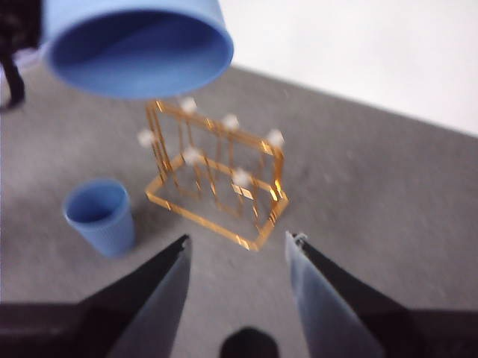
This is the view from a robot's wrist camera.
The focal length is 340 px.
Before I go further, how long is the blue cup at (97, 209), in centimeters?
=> ~11.8 cm.
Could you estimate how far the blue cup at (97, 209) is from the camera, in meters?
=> ~0.505 m.
